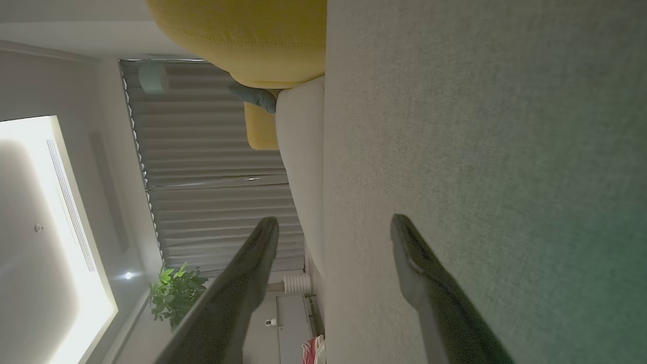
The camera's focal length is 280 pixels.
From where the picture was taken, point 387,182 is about 0.6 ft away.
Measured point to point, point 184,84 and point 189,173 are 3.7 ft apart.
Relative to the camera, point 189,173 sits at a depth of 12.6 ft.
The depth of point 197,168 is 12.6 ft.
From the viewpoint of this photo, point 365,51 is 0.7 ft away.
